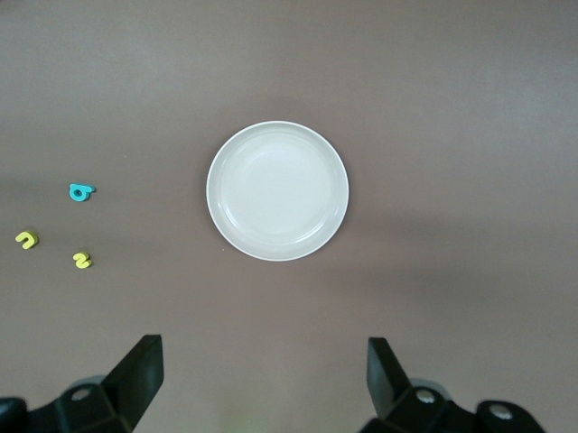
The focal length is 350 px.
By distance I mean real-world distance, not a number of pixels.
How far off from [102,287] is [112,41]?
363 mm

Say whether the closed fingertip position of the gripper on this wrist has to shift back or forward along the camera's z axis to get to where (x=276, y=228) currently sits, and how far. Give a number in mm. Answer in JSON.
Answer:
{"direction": "forward", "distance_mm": 360}

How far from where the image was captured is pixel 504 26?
0.46m

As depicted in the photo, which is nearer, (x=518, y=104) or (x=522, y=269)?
(x=518, y=104)

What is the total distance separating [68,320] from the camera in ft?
1.86

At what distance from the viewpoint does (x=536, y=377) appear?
23.28 inches

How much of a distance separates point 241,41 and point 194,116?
120 millimetres

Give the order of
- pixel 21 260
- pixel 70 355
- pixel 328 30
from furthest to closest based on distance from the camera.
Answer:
pixel 70 355, pixel 21 260, pixel 328 30

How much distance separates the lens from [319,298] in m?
0.56

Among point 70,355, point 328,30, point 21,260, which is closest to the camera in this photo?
point 328,30

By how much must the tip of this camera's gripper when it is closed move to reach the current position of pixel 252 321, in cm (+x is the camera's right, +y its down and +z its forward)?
(-5.2, 10.9, 40.4)

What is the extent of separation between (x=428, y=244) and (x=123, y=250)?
470 mm

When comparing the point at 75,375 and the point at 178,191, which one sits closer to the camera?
the point at 178,191

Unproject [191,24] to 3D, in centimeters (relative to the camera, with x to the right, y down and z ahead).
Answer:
(-13.2, -25.6, 45.9)

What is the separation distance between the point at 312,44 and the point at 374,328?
0.44 m

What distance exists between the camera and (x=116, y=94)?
1.575ft

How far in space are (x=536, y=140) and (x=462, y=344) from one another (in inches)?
13.29

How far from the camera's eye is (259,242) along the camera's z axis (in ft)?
1.72

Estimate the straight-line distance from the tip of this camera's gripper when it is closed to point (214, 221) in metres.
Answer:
0.36

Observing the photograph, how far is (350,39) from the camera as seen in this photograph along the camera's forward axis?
0.46m

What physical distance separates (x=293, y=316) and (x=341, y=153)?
0.27 meters

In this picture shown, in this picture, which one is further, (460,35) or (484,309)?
(484,309)

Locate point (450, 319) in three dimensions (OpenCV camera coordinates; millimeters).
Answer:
(258, 166, 565)

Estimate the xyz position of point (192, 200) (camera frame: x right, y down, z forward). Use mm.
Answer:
(-146, -26, 518)

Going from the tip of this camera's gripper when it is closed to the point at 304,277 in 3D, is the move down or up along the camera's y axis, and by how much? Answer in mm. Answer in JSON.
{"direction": "down", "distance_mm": 33}

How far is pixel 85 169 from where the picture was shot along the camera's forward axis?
506 mm

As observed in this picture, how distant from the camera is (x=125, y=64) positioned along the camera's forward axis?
0.47 m
